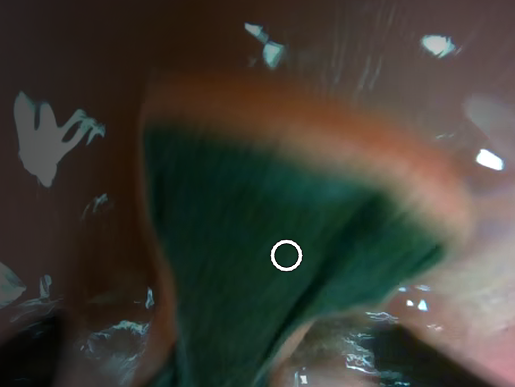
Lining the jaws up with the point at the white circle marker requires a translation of 15 millimeters right and 27 millimeters up.
